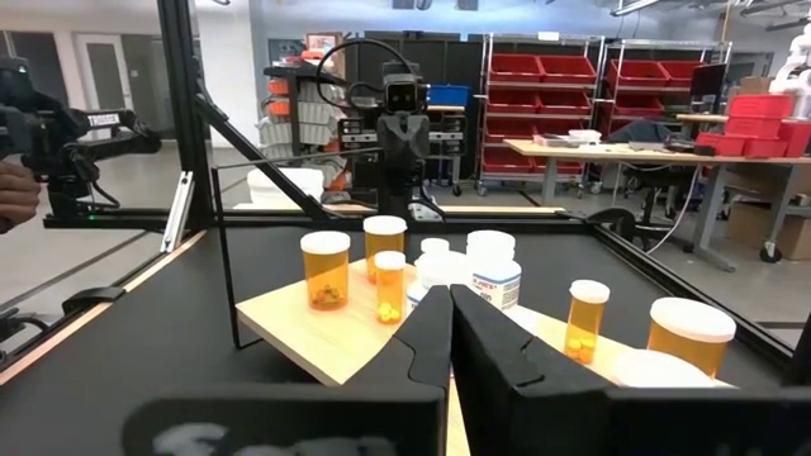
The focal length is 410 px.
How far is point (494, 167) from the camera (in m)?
4.732
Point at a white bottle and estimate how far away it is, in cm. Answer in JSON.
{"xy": [491, 245], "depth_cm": 33.6}
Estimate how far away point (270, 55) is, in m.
4.585
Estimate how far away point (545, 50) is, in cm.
444.3
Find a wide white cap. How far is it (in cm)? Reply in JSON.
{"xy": [646, 367], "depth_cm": 21.2}
